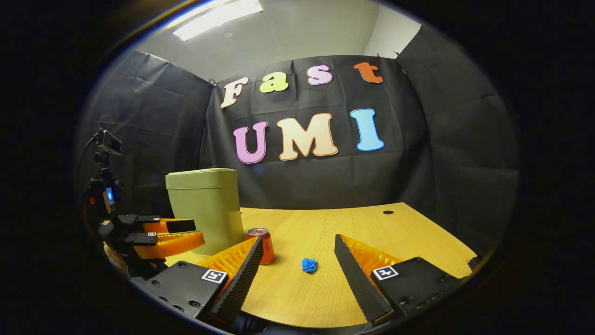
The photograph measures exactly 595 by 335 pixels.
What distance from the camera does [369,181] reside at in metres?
0.780

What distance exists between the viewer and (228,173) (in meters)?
0.400

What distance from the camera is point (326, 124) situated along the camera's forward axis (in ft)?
2.810

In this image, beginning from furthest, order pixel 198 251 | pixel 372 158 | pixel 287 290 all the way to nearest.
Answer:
pixel 372 158, pixel 198 251, pixel 287 290

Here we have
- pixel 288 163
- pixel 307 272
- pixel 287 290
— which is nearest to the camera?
pixel 287 290

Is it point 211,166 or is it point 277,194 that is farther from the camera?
point 211,166

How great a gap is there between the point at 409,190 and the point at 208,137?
1501 mm

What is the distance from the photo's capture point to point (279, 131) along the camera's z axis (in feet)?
3.125

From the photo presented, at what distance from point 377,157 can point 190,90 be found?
154.8cm

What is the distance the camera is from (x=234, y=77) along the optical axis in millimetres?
1085

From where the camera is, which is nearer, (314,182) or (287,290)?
(287,290)

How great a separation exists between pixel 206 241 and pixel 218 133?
1068 millimetres

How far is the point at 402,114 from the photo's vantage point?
69.7 centimetres

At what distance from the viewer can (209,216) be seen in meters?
0.345

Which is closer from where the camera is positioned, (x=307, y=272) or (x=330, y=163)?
(x=307, y=272)

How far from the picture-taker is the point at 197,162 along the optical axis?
1014 millimetres

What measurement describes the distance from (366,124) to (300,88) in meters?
0.553

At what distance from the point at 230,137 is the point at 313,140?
66.5cm

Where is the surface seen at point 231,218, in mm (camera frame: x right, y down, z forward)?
(-179, 118, 397)

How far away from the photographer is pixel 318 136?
0.871 metres

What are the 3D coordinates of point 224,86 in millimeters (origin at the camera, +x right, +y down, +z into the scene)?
(-674, -1041, 1086)

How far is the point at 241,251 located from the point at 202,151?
1.209m

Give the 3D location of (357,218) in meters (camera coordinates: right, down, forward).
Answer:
(0.282, 0.185, 0.626)
